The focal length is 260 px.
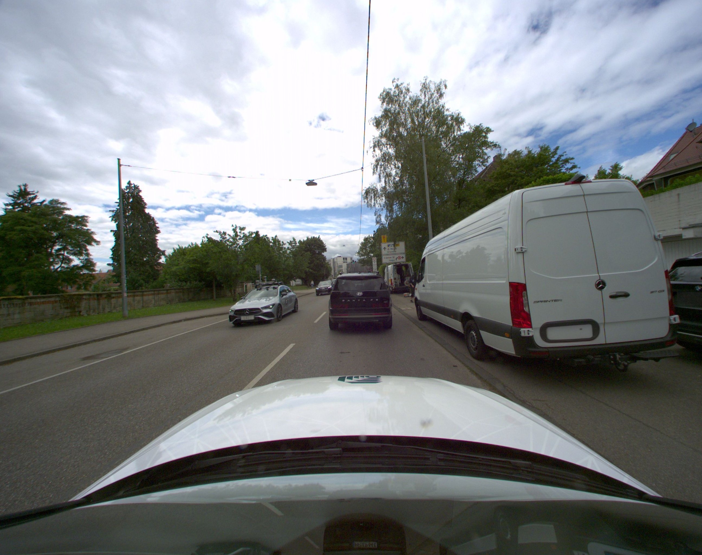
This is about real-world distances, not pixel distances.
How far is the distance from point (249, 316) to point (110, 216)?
50706mm

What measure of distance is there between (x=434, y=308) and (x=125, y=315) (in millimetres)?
15498

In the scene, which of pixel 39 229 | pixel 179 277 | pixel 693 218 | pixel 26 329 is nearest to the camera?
pixel 693 218

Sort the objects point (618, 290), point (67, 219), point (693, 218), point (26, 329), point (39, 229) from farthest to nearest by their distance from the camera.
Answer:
point (67, 219), point (39, 229), point (26, 329), point (693, 218), point (618, 290)

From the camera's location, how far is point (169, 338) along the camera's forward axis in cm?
847

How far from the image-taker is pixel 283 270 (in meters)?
32.5

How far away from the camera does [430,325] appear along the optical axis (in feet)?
25.9

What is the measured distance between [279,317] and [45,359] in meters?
6.24

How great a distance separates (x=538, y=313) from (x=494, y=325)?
70 cm

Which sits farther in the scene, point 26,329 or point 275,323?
point 26,329

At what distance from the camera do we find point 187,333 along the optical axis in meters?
9.32

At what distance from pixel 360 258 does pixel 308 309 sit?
2109 inches

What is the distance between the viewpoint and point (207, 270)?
23257mm

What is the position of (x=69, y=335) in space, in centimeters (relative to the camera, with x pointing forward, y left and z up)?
(961, 1049, -213)

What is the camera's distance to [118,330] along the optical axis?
10308 millimetres

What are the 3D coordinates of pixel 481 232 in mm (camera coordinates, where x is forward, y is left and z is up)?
(4257, -2028, 700)

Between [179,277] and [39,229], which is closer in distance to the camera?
[179,277]

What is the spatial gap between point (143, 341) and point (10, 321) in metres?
8.90

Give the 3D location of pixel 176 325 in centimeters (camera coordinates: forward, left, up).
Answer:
(1174, 801, -218)

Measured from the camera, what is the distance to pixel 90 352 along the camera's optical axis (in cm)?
735

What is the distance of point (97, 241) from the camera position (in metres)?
39.4

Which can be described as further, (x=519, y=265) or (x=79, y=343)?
(x=79, y=343)

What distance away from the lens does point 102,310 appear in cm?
1581
